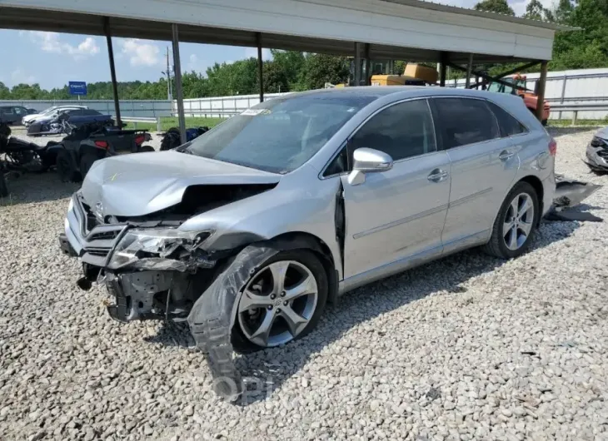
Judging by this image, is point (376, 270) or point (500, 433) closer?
point (500, 433)

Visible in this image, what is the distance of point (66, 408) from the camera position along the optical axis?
2.63 m

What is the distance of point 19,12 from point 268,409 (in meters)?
10.4

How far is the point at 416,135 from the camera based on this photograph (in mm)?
3832

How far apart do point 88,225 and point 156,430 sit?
1.61m

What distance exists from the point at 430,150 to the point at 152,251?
236 centimetres

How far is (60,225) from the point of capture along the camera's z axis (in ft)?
21.0

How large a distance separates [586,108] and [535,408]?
21.3 meters

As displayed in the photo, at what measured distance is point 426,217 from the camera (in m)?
3.77

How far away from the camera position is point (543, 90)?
16.8 metres

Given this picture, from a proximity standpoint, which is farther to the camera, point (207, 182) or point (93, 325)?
point (93, 325)

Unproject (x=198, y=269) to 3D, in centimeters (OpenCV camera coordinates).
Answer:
(-65, 30, 289)

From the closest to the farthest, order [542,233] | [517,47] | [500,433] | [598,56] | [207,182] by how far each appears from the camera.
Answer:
[500,433] → [207,182] → [542,233] → [517,47] → [598,56]

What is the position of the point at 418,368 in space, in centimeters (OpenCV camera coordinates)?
(72, 93, 293)

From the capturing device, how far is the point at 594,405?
2551 mm

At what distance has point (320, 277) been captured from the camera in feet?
10.5

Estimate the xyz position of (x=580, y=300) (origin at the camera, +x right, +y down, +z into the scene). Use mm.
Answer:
(2239, 652, 3783)

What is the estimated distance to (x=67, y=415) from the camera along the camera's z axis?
2572 mm

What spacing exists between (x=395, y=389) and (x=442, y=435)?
0.41 metres

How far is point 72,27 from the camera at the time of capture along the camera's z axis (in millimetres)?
11258

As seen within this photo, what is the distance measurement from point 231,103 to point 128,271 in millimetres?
37034

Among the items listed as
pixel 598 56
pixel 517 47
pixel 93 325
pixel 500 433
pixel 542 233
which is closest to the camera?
pixel 500 433

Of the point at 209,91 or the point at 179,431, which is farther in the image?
the point at 209,91
